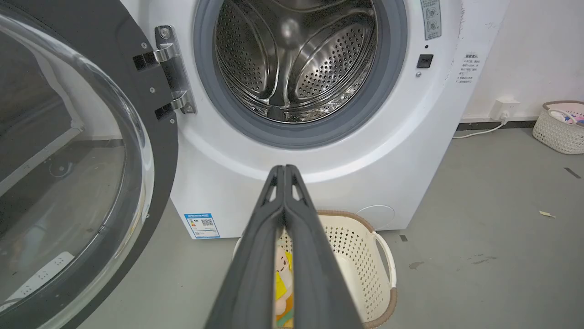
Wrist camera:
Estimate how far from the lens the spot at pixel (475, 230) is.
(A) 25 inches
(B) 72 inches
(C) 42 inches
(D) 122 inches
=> A
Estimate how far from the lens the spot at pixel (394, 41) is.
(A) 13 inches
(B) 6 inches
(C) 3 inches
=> A
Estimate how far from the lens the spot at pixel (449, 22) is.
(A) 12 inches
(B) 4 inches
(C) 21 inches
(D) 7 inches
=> A
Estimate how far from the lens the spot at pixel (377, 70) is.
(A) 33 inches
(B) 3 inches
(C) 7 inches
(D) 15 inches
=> D
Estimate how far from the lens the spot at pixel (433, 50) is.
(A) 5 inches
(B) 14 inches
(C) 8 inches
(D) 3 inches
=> B
